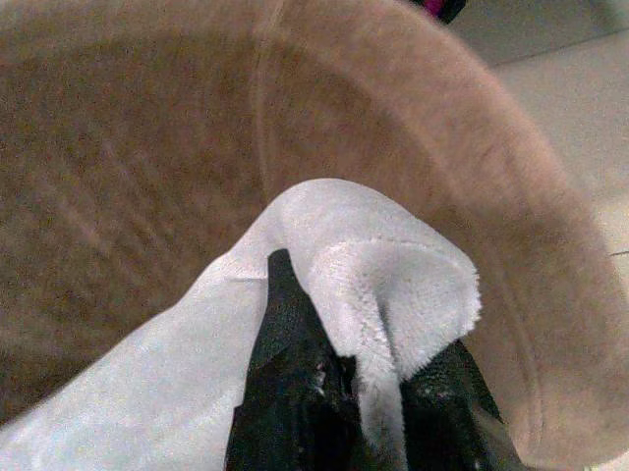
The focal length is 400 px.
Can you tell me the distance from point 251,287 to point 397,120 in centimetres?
16.4

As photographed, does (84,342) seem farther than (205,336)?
Yes

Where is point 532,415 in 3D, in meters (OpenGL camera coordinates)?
(0.127, -0.107, -0.233)

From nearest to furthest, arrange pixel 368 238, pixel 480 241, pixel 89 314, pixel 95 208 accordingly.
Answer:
pixel 368 238, pixel 480 241, pixel 95 208, pixel 89 314

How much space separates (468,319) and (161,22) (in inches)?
11.53

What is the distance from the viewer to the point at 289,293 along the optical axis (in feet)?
0.232

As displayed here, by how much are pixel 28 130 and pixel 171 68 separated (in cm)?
12.6

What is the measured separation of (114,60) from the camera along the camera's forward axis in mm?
276

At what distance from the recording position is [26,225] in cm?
33.9

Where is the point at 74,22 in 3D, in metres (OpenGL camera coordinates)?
(-0.173, 0.152, -0.287)

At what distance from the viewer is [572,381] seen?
22.2cm

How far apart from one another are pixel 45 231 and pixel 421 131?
1.048 ft

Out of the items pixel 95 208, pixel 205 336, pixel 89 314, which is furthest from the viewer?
pixel 89 314

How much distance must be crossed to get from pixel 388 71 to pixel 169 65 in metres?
0.146

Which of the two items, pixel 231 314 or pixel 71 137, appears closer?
pixel 231 314

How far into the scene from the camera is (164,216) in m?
0.329

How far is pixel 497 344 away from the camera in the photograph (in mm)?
225

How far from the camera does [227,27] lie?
0.263 metres

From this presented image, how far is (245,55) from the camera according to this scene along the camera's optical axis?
0.846ft

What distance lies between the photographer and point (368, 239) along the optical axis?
0.203 feet

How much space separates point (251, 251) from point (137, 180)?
229mm

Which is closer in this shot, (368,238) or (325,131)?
(368,238)

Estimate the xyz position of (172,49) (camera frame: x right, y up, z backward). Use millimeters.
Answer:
(-95, 124, -268)
